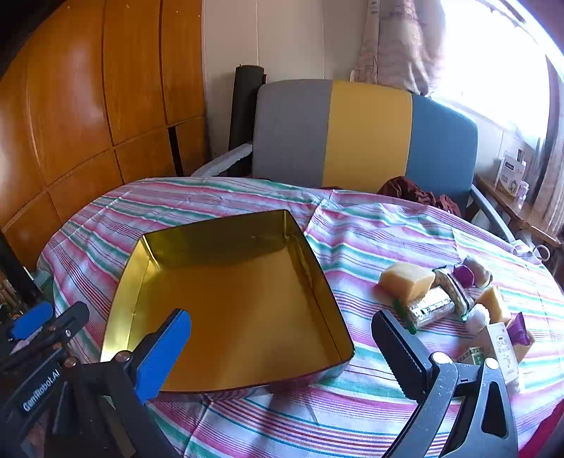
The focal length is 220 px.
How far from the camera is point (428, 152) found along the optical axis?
731 mm

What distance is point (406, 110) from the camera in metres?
0.696

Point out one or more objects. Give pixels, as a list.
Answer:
- window [501,67]

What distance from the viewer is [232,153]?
91.9cm

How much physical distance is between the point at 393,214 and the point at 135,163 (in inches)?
44.91

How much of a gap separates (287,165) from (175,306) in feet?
2.929

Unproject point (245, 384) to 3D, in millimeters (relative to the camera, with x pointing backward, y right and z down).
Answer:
(-202, -40, 153)

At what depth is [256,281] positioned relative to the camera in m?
0.319

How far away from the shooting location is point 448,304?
0.824ft

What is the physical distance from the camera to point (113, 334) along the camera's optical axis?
194 mm

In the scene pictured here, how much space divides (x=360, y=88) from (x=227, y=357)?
1.070 metres

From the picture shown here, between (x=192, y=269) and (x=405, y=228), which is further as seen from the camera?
(x=405, y=228)

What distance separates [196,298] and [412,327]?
12.08 inches

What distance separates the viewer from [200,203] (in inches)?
20.36

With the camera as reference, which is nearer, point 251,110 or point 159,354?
point 159,354

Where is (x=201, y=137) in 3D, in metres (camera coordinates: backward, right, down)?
(-1.271, -0.541, -0.743)

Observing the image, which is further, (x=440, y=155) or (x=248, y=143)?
(x=248, y=143)

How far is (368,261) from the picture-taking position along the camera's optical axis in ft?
1.139
